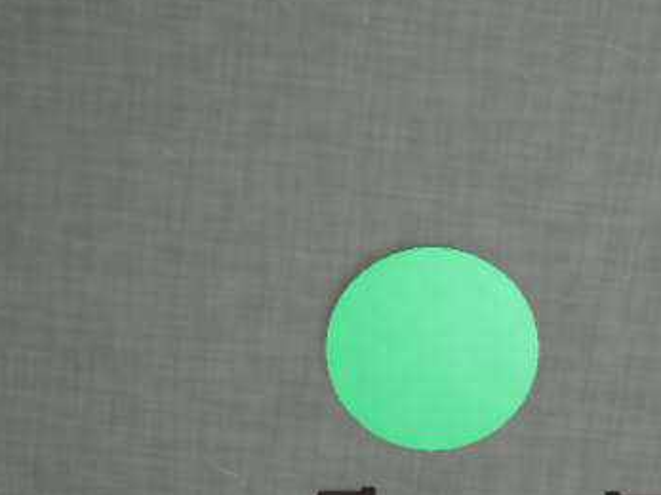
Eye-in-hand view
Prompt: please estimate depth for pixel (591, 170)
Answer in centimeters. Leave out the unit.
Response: 36

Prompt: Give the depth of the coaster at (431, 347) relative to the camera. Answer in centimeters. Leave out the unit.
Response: 38

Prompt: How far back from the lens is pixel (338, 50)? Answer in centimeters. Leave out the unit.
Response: 36

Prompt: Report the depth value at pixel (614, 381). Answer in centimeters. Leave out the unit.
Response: 38

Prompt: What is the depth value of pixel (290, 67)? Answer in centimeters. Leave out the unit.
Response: 36

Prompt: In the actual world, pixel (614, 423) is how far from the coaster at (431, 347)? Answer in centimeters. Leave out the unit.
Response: 9

